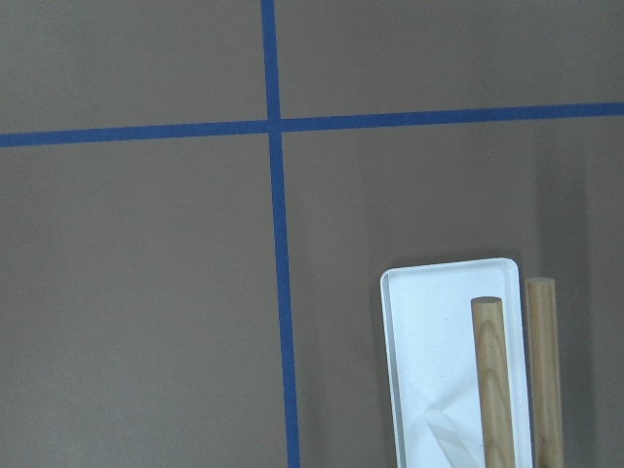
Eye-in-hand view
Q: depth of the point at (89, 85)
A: About 13.7 inches
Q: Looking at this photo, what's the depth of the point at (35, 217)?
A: About 14.0 inches
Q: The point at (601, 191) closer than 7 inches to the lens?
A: No
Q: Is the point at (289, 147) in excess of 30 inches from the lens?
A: No
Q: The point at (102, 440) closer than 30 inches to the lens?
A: Yes
